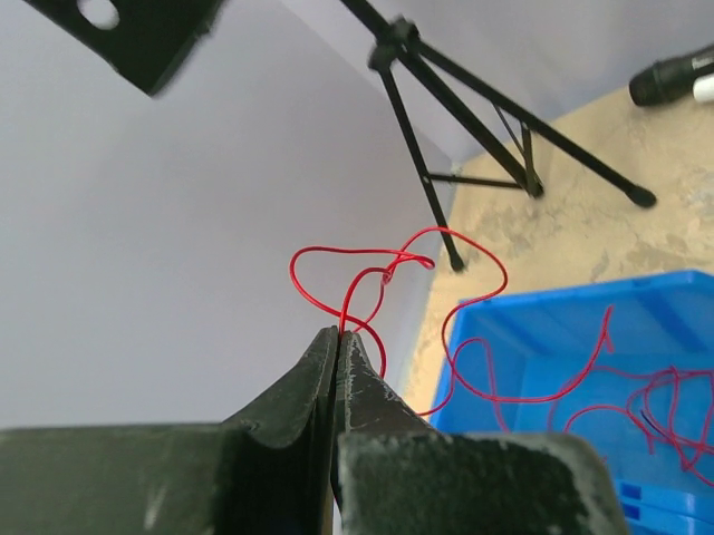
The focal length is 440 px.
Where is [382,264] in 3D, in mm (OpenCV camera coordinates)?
(27, -10, 672)

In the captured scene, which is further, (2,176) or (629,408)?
(2,176)

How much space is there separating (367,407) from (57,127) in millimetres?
519

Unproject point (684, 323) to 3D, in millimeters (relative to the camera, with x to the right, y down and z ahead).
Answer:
(241, 40, 323)

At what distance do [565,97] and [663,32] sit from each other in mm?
136

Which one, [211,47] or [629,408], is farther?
[211,47]

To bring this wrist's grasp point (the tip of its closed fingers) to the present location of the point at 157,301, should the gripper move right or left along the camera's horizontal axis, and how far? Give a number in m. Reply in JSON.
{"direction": "left", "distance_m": 0.220}

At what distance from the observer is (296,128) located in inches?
24.98

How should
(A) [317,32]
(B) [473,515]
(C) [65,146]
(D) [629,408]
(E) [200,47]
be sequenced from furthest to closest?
1. (A) [317,32]
2. (E) [200,47]
3. (C) [65,146]
4. (D) [629,408]
5. (B) [473,515]

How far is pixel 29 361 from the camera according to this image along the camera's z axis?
0.403 metres

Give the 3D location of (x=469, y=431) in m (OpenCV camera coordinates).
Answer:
(0.097, 0.149, 0.402)

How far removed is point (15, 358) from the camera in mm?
397

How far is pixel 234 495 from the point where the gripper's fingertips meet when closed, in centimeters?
11.0

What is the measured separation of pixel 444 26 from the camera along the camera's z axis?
0.609m

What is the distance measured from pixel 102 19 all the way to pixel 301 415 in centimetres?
37.4

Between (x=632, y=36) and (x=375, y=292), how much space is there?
471 mm

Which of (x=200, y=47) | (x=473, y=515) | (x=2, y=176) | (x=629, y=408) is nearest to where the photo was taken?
(x=473, y=515)

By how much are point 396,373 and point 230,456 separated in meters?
0.617

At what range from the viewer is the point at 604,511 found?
3.0cm

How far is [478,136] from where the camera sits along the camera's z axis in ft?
1.735

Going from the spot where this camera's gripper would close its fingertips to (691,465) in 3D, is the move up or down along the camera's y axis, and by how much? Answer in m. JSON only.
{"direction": "down", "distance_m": 0.119}

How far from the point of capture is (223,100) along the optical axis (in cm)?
57.3

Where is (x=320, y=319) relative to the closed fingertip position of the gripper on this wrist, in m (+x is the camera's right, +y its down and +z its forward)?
(-0.051, 0.041, 0.445)

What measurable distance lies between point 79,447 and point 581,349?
45.7 cm

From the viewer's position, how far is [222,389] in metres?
0.499

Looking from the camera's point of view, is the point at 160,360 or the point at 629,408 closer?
the point at 629,408

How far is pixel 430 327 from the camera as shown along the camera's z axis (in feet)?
2.079
